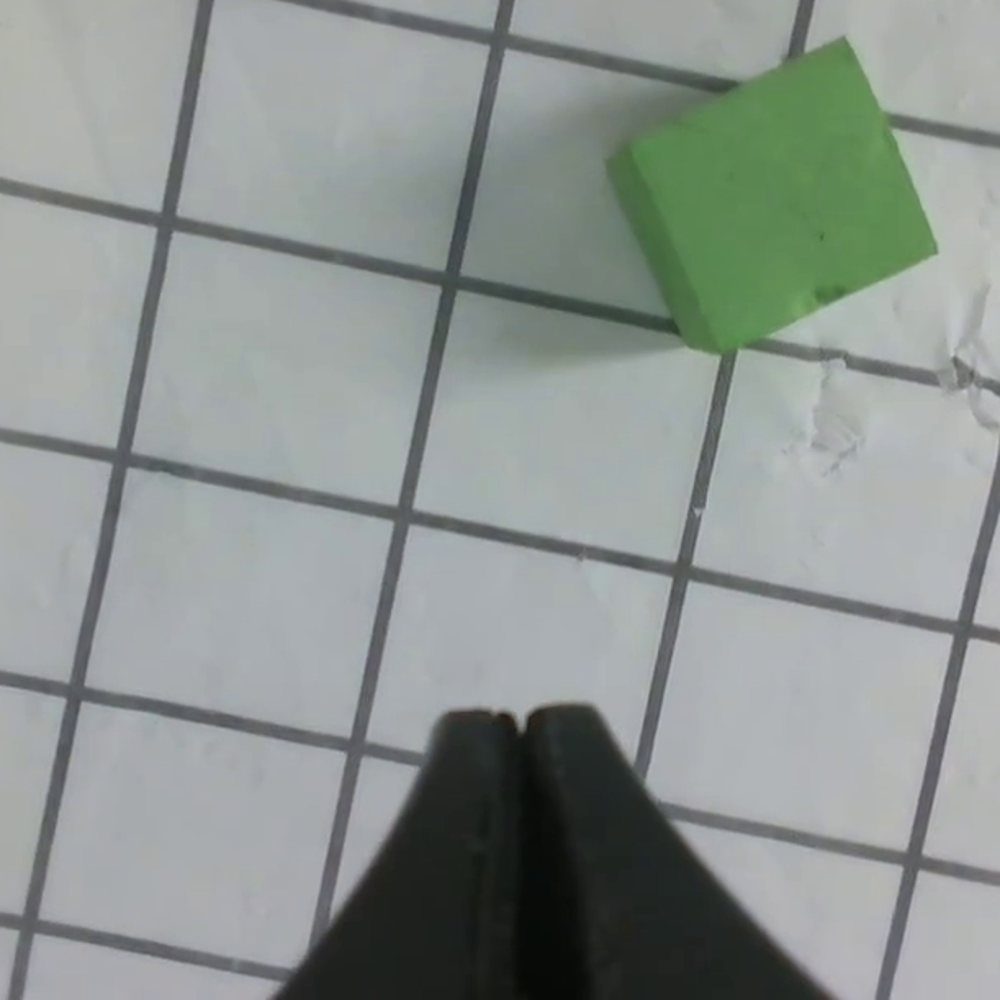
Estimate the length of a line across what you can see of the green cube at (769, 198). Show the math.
True size ≈ 3.3 cm
Edge pixels: (721, 97), (821, 307)
Size in the image = √((821 − 721)² + (307 − 97)²) = 233 px
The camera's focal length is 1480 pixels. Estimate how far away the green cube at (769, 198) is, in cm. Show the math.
Depth = focal length × true size / size in the image = 1480 × 3.3 / 233 = 21.0 cm
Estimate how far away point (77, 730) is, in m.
0.251
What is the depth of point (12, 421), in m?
0.249
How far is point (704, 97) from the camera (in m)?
0.246
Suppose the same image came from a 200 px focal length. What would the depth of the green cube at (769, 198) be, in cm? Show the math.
Depth = focal length × true size / size in the image = 200 × 3.3 / 233 = 2.8 cm
